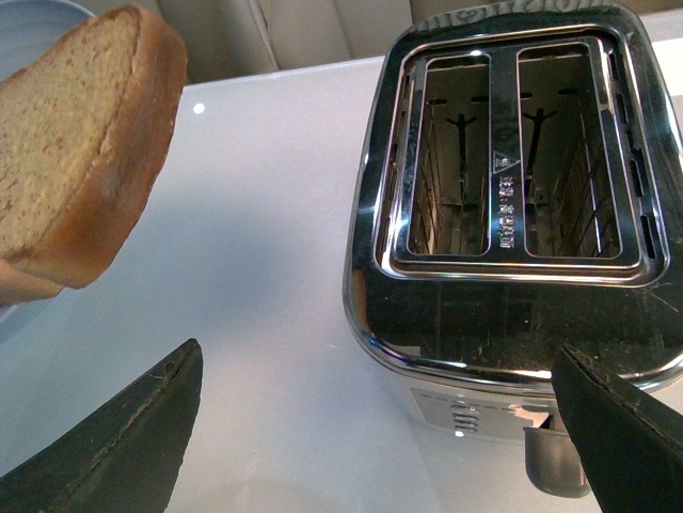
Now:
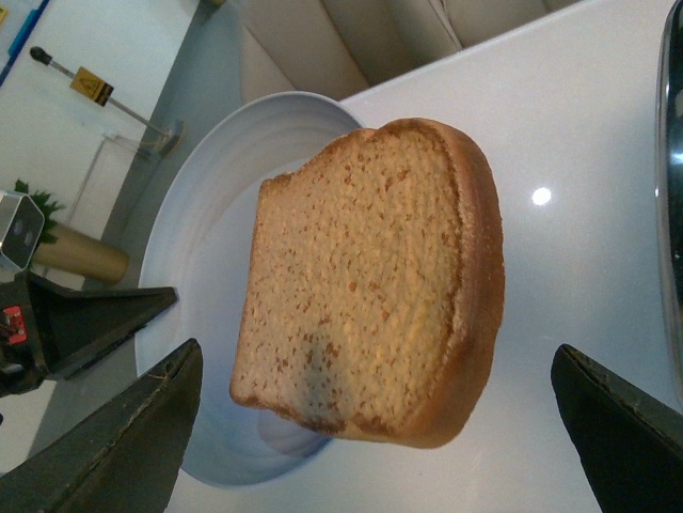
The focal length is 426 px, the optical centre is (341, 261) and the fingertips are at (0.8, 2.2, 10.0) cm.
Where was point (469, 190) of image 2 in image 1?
[147, 52]
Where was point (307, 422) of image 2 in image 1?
out of view
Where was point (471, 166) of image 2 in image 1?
[158, 38]
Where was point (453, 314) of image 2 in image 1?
[103, 140]
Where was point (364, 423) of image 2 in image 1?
[12, 255]
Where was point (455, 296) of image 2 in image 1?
[109, 126]
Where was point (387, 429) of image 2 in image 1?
[28, 250]
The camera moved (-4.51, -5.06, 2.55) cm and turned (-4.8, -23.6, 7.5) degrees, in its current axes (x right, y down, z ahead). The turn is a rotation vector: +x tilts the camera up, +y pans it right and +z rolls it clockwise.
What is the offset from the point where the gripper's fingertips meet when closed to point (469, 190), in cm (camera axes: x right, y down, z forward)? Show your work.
In image 1: (147, 52)
Lens distortion: small
Corrected for the turn = (147, 52) rotated by (4.8, 23.6, -7.5) degrees = (305, 45)
Shift in x = 305 − 469 = -164 px
Pixels from centre = 305 − 341 = -36 px
Depth = (focal length × move right − pixels from centre × move ahead) ÷ shift = (426 × (-4.51) − (-36) × 2.55) ÷ (-164) = (-1921.26 − (-91.8)) ÷ (-164) = -1829.46 ÷ (-164) = 11.2 cm
Right of the camera = (x − centre x) × depth ÷ focal length = (469 − 341) × 11.2 ÷ 426 = 3.4 cm
Down from the camera = (y − centre y) × depth ÷ focal length = (190 − 261) × 11.2 ÷ 426 = -1.9 cm
From the fingertips = (right, down, depth) − fingertips = (3.4, -1.9, 11.2) − (0.8, 2.2, 10.0) = (2.6, -4.1, 1.2) cm
Is that point where the fingertips would close? no
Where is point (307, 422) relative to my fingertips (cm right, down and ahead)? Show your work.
In image 1: out of view, so can't triangulate
Estimated depth ≈ 14.5 cm
Right of the camera = (x − centre x) × depth ÷ focal length = (307 − 341) × 14.5 ÷ 426 = -1.2 cm
Down from the camera = (y − centre y) × depth ÷ focal length = (422 − 261) × 14.5 ÷ 426 = 5.5 cm
From the fingertips = (right, down, depth) − fingertips = (-1.2, 5.5, 14.5) − (0.8, 2.2, 10.0) = (-2.0, 3.3, 4.5) cm
Is that point where the fingertips would close? no
